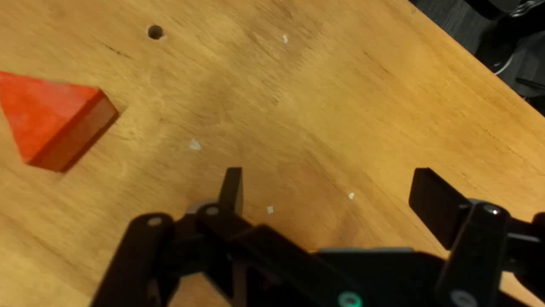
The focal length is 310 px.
<question>Compute the depth of the spot at [475, 121] in camera coordinates.</question>
<answer>about 28.2 centimeters</answer>
<question>depth of the spot at [244, 235]</question>
<answer>about 9.3 centimeters</answer>
<question>Range to the spot at [200, 212]?</question>
<answer>about 11.3 centimeters</answer>
